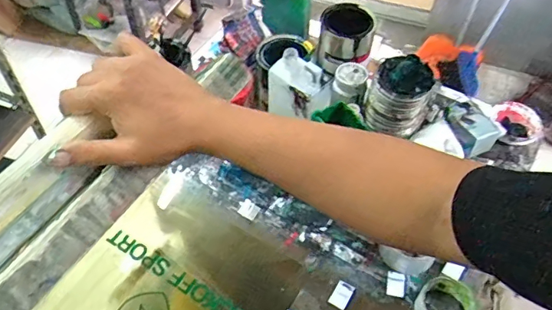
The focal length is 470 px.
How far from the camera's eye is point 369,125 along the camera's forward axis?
93.3 centimetres

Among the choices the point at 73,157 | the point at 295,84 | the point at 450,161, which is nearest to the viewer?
the point at 73,157

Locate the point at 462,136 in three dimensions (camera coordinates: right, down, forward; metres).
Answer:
(0.356, -0.036, 0.919)

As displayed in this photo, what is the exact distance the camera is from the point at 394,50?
2.375 metres

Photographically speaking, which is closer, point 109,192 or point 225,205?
point 109,192

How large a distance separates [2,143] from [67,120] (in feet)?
4.581

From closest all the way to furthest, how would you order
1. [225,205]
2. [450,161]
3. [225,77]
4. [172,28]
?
[450,161], [225,77], [225,205], [172,28]

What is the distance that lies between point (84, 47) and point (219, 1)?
2.436ft

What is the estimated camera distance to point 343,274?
0.786 m

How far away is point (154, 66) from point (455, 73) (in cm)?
209.0

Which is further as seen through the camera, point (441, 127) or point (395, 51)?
point (395, 51)

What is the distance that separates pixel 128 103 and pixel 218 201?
20.21 inches

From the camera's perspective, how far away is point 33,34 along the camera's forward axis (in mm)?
2314

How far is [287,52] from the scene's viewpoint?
0.763m

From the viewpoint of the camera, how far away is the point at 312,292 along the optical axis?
2.517 ft

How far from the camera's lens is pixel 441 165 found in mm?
414

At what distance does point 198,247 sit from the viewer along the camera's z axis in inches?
31.46

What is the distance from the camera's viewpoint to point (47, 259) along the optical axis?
0.368 m

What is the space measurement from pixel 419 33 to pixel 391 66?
2002mm

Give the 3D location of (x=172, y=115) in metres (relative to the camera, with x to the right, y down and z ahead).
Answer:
(-0.086, -0.033, 0.391)

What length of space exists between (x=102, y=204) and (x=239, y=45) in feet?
1.860

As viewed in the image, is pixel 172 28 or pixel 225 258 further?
pixel 172 28

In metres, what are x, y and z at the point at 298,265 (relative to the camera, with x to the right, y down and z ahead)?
(0.038, 0.186, 0.795)
